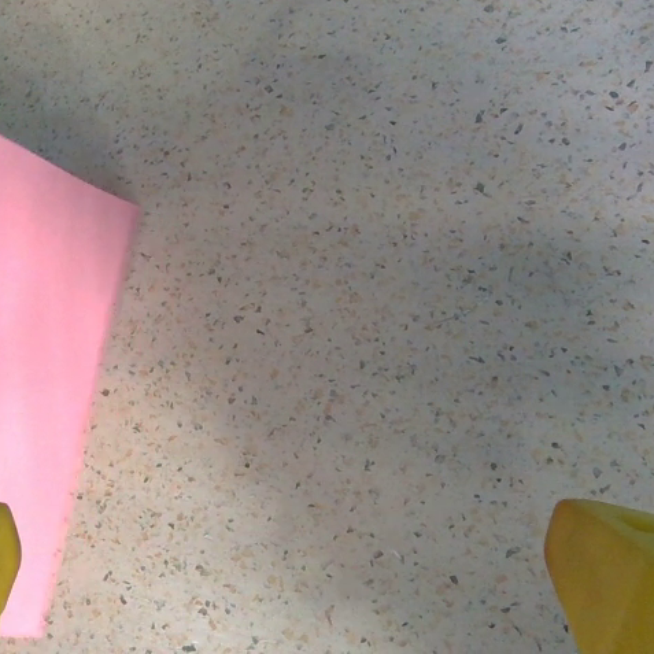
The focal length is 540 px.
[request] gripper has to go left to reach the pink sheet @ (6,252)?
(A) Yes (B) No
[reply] (A)
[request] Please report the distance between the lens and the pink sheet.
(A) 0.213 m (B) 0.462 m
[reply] (A)
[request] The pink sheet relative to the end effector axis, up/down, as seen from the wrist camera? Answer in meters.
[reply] Up: 0.006 m
